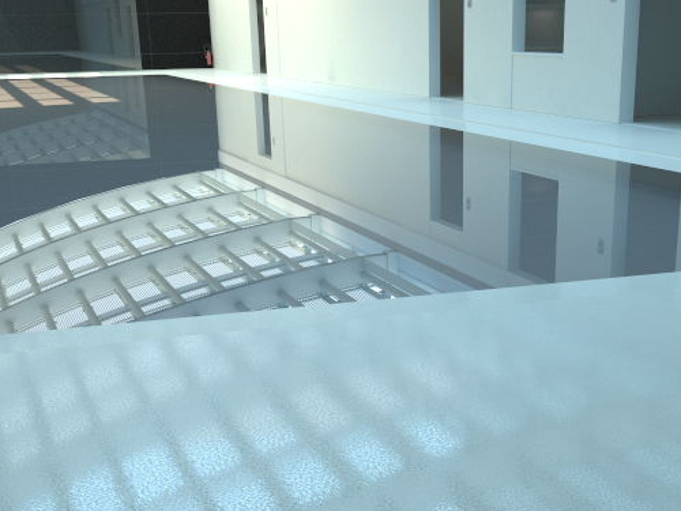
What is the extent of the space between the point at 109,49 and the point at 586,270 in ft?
119

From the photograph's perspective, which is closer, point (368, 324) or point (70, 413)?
point (70, 413)

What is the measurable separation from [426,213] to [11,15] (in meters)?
33.5

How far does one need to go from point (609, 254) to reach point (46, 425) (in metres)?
4.53

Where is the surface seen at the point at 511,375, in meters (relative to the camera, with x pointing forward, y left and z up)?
(5.01, -0.72, -0.49)

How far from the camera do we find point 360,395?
4780mm

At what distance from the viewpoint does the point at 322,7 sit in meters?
31.3

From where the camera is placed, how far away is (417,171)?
12.9 m

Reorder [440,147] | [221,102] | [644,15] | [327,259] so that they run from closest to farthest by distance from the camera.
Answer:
[327,259], [440,147], [644,15], [221,102]

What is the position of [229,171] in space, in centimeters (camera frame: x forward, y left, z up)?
(1323, 117, 85)

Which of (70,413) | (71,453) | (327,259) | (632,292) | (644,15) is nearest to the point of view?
(71,453)

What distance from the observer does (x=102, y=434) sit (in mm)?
4398

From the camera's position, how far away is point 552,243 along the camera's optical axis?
8412 millimetres

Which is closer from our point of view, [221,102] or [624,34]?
[624,34]

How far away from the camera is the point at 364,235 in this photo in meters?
8.94

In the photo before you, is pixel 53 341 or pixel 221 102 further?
pixel 221 102

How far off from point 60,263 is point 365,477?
15.4ft

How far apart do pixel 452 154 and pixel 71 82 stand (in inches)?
924

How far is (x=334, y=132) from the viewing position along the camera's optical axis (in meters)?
17.7

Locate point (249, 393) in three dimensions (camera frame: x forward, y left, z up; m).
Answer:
(4.86, 0.37, -0.55)

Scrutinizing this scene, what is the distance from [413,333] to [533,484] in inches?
82.3

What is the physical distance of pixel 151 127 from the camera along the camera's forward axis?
19.3 meters

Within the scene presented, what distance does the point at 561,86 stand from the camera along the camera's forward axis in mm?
19345
